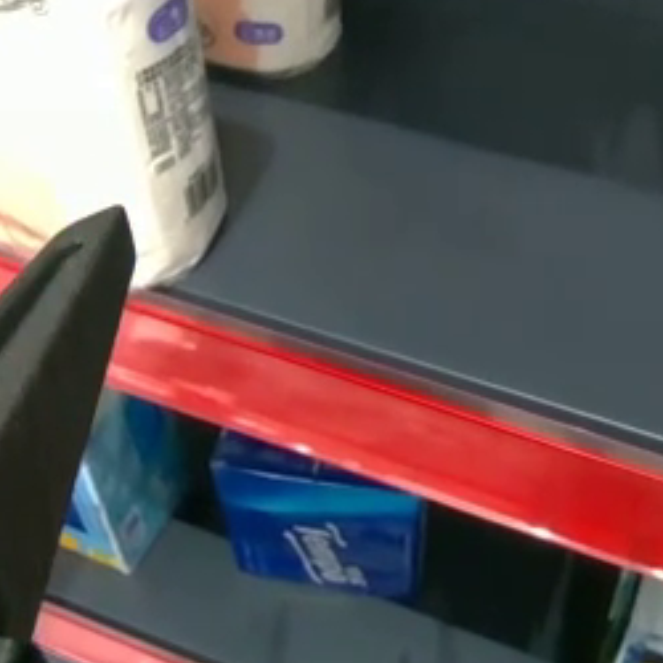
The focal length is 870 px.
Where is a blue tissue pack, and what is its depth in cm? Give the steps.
Location: (327, 531)
Edges: (217, 495), (417, 559)
Span in the image = √((417 - 217)² + (559 - 495)²) = 210 px
Physical span ≈ 13.8 cm
Depth = focal length · physical span / span in the image = 870 · 13.8 / 210 = 57.2 cm
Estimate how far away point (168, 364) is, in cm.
33.8
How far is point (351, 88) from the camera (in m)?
0.427
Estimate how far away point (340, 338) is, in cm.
31.8
